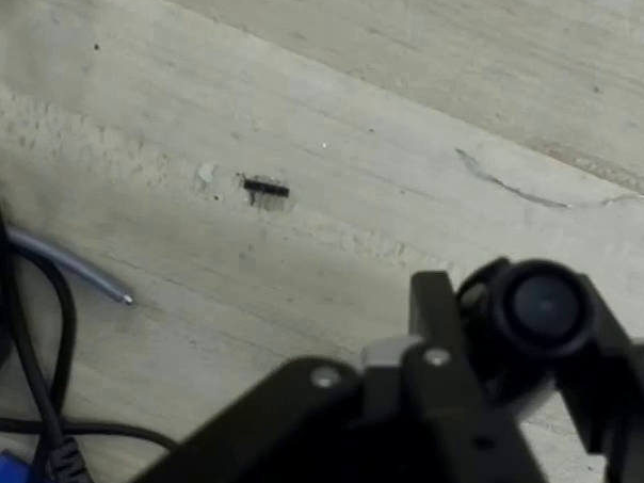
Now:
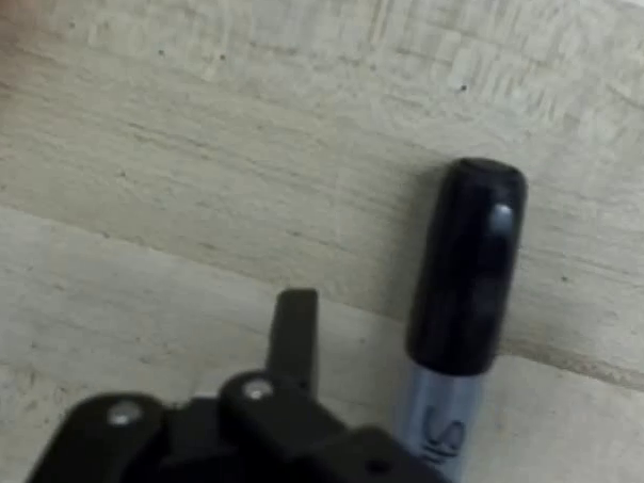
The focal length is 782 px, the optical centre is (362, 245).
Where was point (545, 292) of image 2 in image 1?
[578, 100]
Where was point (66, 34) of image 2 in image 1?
out of view
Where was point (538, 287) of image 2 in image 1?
[573, 95]
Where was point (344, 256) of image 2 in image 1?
[412, 54]
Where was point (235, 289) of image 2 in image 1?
[317, 77]
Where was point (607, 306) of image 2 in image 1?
[629, 117]
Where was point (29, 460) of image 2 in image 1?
[130, 218]
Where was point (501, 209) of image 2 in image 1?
moved
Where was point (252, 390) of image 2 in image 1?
on the gripper
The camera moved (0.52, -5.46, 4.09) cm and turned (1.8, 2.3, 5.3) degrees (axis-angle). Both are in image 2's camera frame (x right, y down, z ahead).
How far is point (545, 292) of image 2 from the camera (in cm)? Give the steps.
Same point in image 1: (578, 100)
Lens distortion: small
Without the rotation = (578, 100) rotated by (-1.8, -2.3, -5.3) degrees = (531, 109)
Shift in y = 109 - 292 = -183 px
Pixels from centre = 109 - 245 = -136 px
Depth = (focal length × move down - pixels from centre × move ahead) / shift = (782 × (-5.46) - (-136) × 4.09) / (-183) = (-4269.72 - (-556.24)) / (-183) = -3713.48 / (-183) = 20.3 cm
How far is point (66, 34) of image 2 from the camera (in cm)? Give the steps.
Same point in image 1: out of view, so can't triangulate
Depth ≈ 18.6 cm
